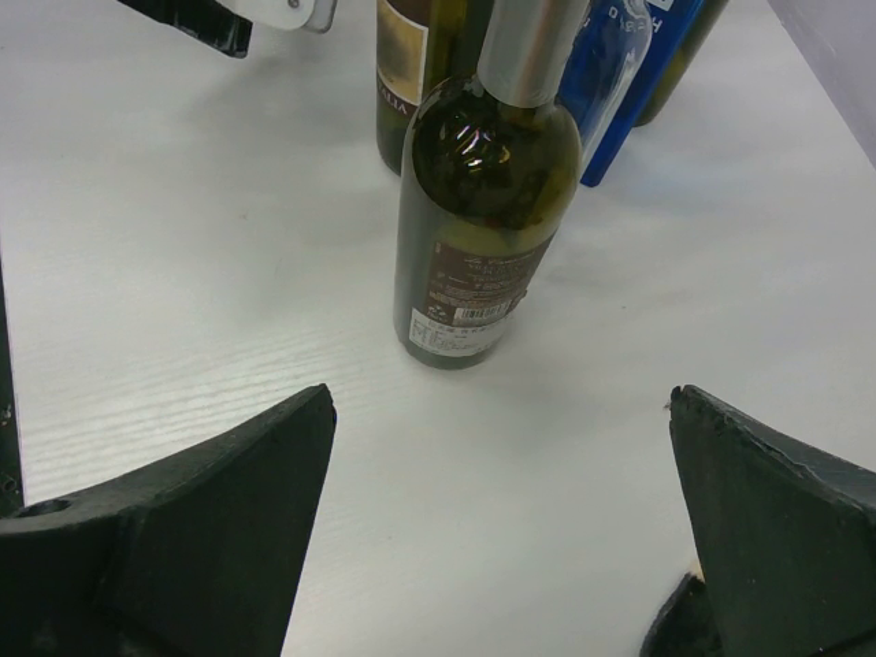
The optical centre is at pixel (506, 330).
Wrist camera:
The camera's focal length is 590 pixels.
Query: If the camera's axes are x right, y down, z forward, what are the coordinates of the brown label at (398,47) relative to the camera, in centimeters?
Result: (-6.1, -16.0, 33.3)
Query: what's the x/y/z offset of the dark green wine bottle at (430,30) from the fingertips in centimeters? camera axes: x right, y down, z forward
Result: (-3.9, -17.7, 16.6)
